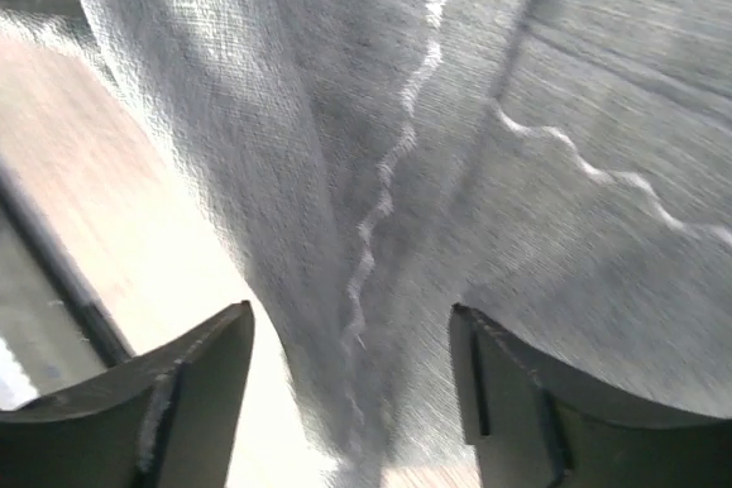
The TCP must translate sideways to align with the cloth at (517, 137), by 1.8 inches right.
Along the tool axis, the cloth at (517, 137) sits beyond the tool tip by 1.2 inches.
